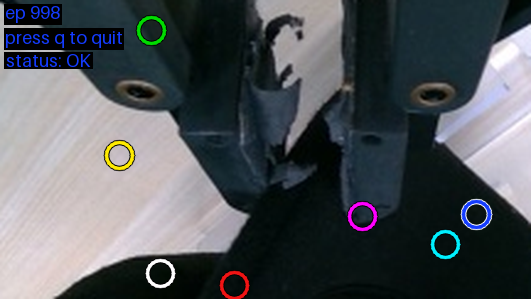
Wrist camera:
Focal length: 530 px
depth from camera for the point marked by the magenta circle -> 10.9 cm
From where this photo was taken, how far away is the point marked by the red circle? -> 10.4 cm
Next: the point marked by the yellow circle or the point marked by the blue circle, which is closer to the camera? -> The point marked by the blue circle
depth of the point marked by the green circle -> 6.7 cm
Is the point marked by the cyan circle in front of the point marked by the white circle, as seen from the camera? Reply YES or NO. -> NO
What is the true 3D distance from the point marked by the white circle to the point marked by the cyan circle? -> 9.5 cm
